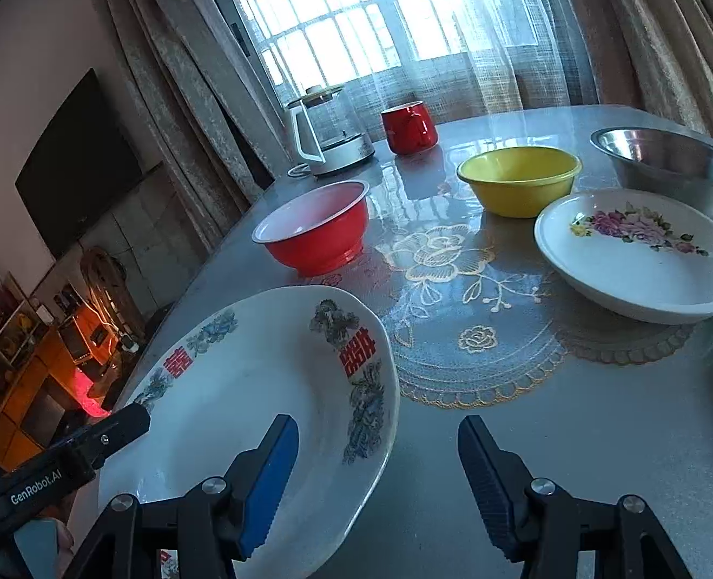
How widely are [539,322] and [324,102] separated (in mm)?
572

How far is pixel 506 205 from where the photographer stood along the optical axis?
0.250 m

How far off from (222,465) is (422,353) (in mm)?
129

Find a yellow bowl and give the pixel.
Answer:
[520, 178]

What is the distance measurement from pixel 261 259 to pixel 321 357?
0.252 metres

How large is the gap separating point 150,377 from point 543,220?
0.976 ft

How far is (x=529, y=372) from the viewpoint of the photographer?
0.142m

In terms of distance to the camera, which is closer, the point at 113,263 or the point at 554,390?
the point at 554,390

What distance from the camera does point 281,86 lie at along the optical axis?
1.187 metres

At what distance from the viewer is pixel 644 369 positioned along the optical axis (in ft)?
0.367

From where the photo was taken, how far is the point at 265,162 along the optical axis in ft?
3.212

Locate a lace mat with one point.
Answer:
(471, 327)

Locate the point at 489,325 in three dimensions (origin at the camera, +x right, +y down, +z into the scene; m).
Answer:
(0.075, 0.019, 0.176)

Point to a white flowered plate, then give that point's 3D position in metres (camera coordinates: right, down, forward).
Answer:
(639, 257), at (0.190, -0.030, 0.165)

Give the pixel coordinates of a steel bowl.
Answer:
(672, 165)

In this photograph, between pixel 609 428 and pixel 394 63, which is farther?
pixel 394 63

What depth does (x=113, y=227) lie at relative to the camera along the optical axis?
4.247ft

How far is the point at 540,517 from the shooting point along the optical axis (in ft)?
0.178

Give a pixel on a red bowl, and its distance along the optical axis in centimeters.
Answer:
[315,230], 25.2 centimeters

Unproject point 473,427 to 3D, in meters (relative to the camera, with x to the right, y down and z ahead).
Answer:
(0.037, 0.043, 0.093)

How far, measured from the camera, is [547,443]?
11.0 cm

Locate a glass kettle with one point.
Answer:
(331, 132)

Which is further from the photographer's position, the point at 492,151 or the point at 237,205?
the point at 237,205
